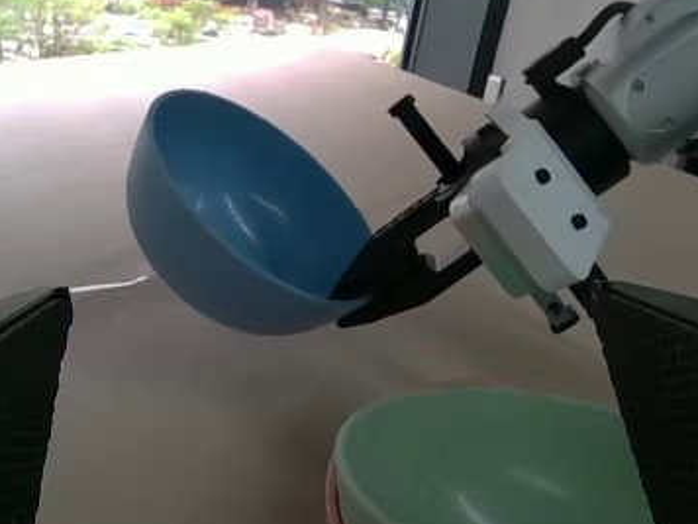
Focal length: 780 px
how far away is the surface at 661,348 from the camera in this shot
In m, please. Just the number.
0.091
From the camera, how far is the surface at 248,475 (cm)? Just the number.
30.2
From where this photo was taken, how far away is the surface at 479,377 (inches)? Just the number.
15.2
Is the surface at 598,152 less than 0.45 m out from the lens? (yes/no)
Yes
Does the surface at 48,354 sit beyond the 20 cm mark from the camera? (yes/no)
No
